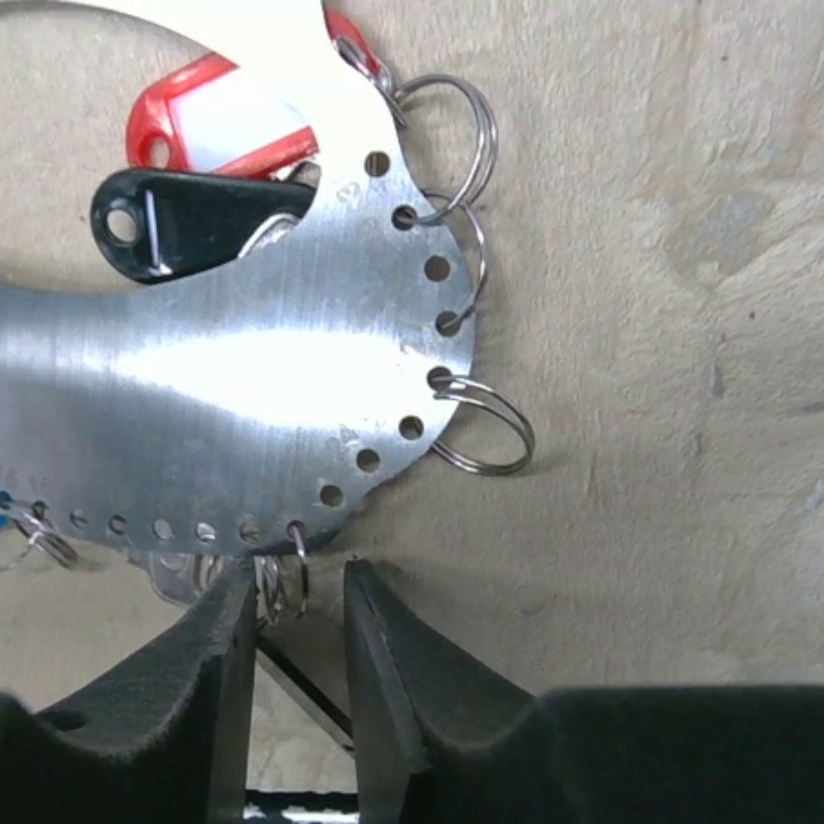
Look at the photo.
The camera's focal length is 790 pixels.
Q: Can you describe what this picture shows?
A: A curved, shiny metal plate with holes along its edge holds metal rings and coloured key tags, with dark gripper fingers at the bottom of the view.
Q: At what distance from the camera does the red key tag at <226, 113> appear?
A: 13.9 cm
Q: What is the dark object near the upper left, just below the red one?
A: It is a black plastic key tag with a hole at one end.
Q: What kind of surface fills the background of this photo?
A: A pale, wood-like surface
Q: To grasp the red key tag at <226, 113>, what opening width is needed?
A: 1.9 cm
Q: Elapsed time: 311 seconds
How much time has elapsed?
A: The elapsed time is 311 seconds.
